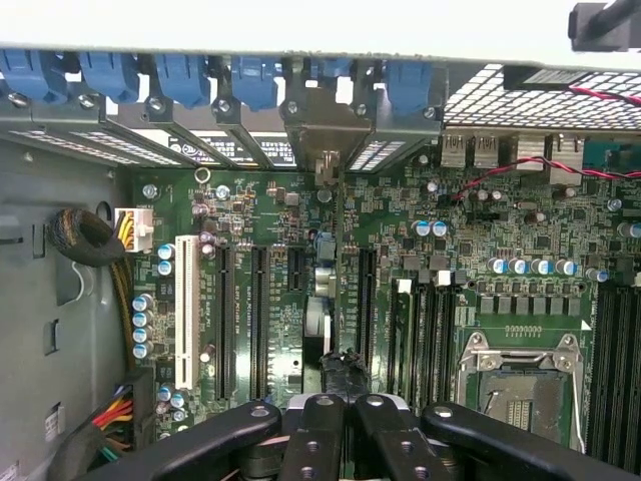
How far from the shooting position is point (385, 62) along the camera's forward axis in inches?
4.27

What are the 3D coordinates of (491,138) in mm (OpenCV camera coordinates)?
(91, -56, 208)

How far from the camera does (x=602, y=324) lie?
0.765 ft

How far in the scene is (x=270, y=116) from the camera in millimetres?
119

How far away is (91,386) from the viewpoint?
201mm

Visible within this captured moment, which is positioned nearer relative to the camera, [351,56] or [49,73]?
[351,56]

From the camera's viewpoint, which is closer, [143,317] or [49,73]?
[49,73]

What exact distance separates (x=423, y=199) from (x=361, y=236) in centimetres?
4.2

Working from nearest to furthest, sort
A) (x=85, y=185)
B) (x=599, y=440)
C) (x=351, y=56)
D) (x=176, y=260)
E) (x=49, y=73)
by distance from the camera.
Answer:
1. (x=351, y=56)
2. (x=49, y=73)
3. (x=85, y=185)
4. (x=176, y=260)
5. (x=599, y=440)

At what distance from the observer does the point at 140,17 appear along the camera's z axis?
0.246ft

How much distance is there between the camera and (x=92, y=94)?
0.115 metres

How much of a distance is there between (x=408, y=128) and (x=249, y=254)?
13.5 cm

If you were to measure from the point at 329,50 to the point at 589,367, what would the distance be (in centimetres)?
25.2

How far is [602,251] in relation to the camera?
0.760 feet

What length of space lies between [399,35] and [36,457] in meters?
0.205

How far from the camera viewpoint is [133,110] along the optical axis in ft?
0.396

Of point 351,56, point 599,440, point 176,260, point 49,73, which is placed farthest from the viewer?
point 599,440

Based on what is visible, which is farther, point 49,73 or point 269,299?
point 269,299

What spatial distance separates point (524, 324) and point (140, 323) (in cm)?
22.3

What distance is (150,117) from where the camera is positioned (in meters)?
0.118

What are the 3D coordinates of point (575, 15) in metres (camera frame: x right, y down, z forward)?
(0.050, -0.045, 0.077)

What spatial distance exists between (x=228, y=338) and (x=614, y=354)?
231mm

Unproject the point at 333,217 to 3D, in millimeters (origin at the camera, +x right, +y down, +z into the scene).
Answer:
(8, -16, 228)
